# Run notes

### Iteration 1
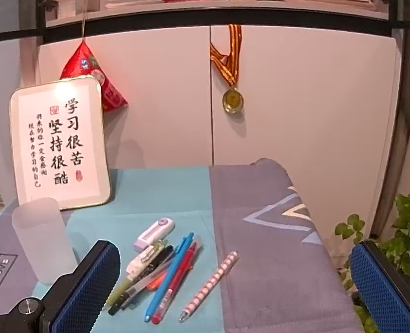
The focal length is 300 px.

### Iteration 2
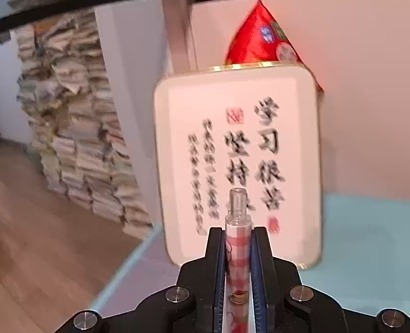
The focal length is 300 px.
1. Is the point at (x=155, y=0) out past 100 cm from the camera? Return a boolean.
false
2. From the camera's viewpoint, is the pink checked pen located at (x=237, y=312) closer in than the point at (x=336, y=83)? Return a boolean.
true
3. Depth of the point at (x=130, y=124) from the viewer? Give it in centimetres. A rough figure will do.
80
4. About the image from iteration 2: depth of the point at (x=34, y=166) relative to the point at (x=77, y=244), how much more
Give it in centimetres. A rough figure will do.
73
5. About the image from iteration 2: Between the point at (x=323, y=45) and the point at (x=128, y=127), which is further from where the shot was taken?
point at (x=128, y=127)
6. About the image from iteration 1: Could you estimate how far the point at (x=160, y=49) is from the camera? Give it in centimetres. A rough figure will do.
74
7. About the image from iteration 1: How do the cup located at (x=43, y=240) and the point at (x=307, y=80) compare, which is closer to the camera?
cup located at (x=43, y=240)
